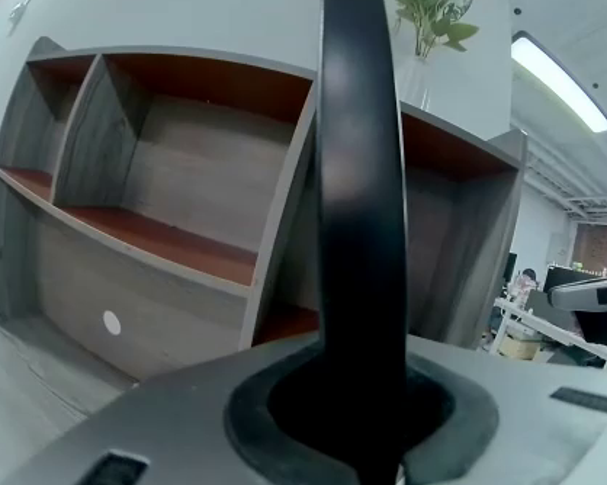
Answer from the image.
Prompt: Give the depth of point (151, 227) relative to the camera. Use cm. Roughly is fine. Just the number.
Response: 30

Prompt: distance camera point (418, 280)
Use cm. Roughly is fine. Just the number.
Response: 33

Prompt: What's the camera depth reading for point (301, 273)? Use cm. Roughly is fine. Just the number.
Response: 34

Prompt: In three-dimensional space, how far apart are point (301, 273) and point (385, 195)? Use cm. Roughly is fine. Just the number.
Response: 29

